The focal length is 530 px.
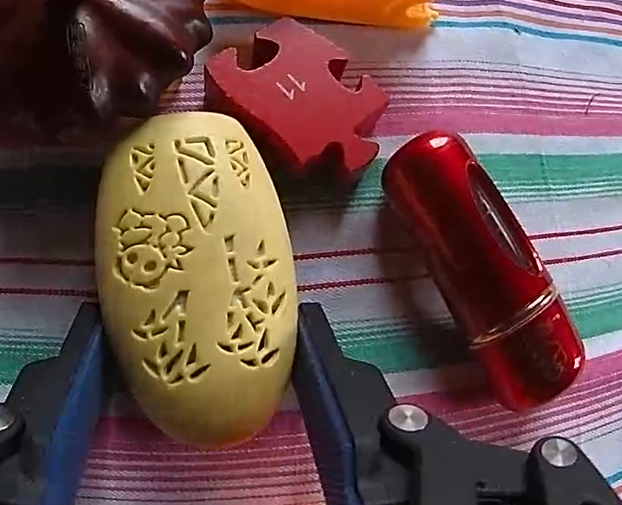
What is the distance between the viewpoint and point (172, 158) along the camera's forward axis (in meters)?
0.10

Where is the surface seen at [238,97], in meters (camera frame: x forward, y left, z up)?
(0.121, 0.017, 0.037)

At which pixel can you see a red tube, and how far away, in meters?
[484,274], 0.116 meters

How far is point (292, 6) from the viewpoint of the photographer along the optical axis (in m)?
0.14

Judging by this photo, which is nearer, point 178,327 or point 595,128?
point 178,327

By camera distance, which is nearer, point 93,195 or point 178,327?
point 178,327

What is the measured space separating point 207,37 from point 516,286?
91 mm

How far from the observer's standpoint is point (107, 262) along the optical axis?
101mm

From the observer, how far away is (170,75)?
0.353 ft

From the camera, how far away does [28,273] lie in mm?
115

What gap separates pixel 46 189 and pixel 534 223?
134 millimetres

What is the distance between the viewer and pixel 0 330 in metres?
0.11

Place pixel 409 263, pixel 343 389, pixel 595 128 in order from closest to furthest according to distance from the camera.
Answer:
pixel 343 389 → pixel 409 263 → pixel 595 128

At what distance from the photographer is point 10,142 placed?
0.12 metres

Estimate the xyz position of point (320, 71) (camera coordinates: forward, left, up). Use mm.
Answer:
(127, -3, 45)

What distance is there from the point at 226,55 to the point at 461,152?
6.3 centimetres

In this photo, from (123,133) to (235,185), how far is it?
0.096 feet

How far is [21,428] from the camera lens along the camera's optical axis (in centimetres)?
7.0
